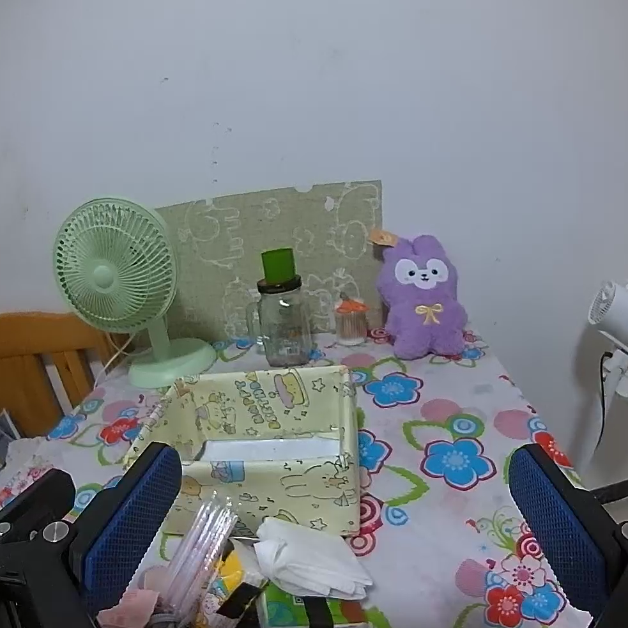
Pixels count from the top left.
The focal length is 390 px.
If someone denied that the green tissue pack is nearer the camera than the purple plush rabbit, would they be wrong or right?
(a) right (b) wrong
(b)
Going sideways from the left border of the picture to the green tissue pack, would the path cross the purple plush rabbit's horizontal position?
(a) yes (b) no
(b)
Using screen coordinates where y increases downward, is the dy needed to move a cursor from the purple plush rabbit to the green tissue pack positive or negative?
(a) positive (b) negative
(a)
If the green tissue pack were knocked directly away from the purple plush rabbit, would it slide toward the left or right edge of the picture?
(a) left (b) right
(a)
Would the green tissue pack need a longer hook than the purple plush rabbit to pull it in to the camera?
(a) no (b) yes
(a)
